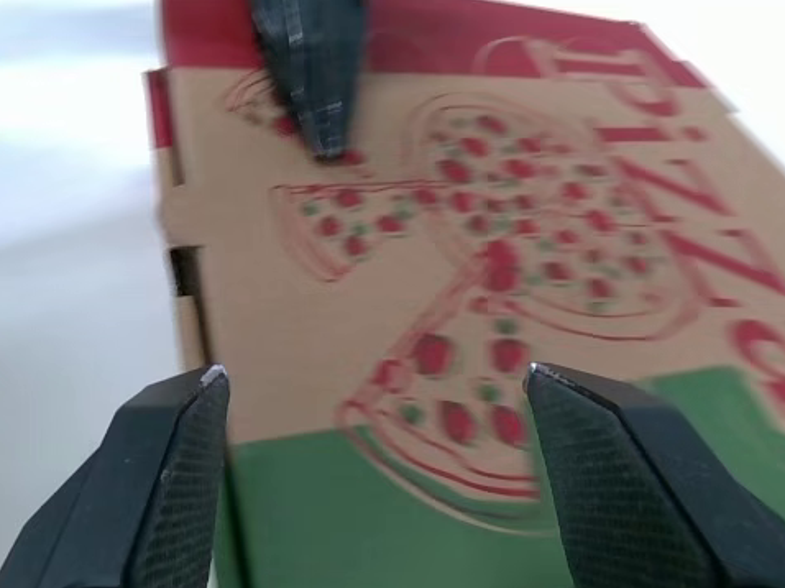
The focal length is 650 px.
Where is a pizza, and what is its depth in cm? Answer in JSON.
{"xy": [437, 416], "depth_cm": 14.6}
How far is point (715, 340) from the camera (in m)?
0.172
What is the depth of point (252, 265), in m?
0.162
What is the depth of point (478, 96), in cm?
21.6
